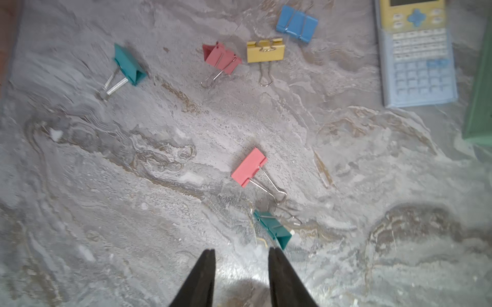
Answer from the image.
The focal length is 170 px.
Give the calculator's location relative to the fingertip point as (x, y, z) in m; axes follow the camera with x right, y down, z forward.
(0.222, -0.180, 0.124)

